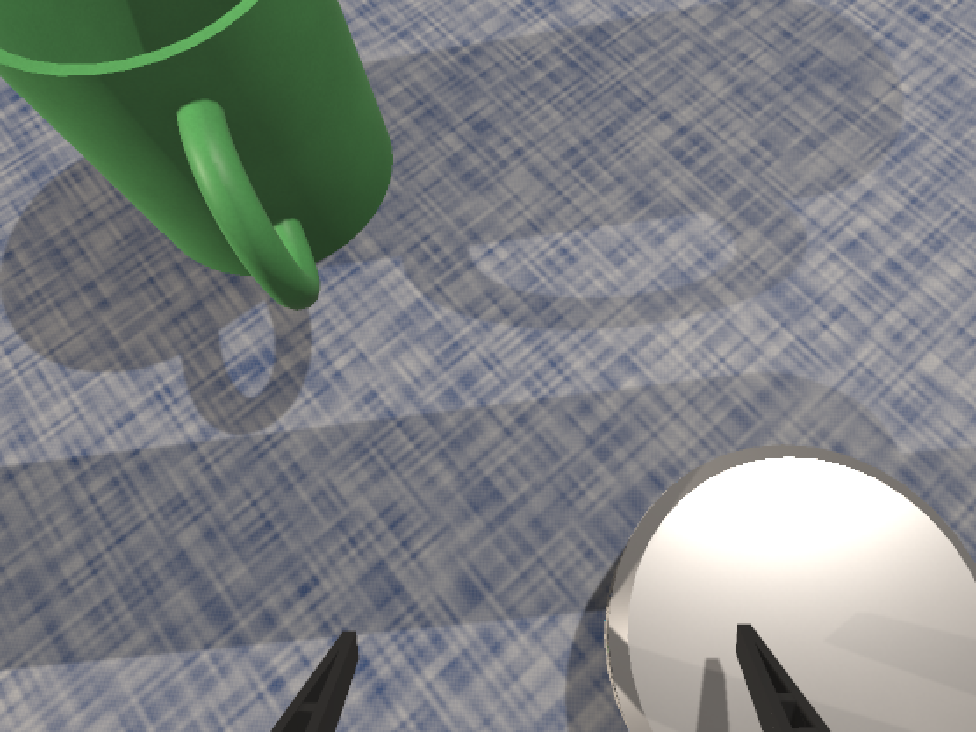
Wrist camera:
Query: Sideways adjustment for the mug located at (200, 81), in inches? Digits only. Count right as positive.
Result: -2.9
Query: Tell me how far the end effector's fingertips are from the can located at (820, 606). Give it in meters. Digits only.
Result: 0.060
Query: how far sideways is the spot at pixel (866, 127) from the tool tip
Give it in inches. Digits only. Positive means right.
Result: 4.3
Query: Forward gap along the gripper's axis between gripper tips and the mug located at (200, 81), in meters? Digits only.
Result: 0.048
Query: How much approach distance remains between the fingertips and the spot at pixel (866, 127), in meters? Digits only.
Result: 0.133
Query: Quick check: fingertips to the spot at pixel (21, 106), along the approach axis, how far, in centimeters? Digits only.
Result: 15.5
